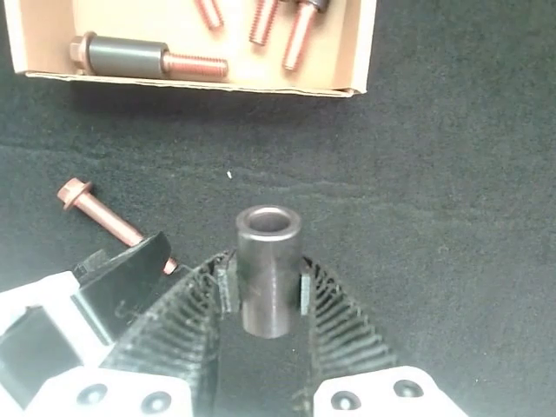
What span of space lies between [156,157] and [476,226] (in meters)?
0.186

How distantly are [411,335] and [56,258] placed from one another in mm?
224

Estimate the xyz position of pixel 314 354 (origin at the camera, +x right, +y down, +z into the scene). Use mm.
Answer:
(9, 34, 90)

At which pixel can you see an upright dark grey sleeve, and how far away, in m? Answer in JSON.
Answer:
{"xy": [268, 255], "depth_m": 0.111}

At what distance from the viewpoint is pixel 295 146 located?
0.729 ft

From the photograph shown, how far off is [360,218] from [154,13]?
15.3 centimetres

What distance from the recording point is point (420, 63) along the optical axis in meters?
0.209

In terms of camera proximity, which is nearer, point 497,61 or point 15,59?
point 15,59

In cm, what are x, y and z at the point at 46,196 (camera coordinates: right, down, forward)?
(-13.3, -0.4, 23.1)

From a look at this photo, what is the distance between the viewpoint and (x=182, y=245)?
238 millimetres

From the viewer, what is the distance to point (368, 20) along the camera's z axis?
160mm

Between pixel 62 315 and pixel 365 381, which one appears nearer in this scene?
pixel 365 381

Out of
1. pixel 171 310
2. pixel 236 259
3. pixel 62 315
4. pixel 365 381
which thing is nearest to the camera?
pixel 365 381

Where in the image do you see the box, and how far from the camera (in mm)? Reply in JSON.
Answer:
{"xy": [140, 17], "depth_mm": 192}

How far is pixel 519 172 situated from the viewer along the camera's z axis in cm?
21.6

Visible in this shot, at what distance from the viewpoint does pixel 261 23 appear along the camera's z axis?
0.188 metres

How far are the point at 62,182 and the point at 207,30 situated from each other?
12.0cm

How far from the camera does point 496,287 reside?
233 millimetres

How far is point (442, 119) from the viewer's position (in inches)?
8.42

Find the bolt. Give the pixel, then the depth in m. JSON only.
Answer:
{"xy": [109, 218], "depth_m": 0.220}
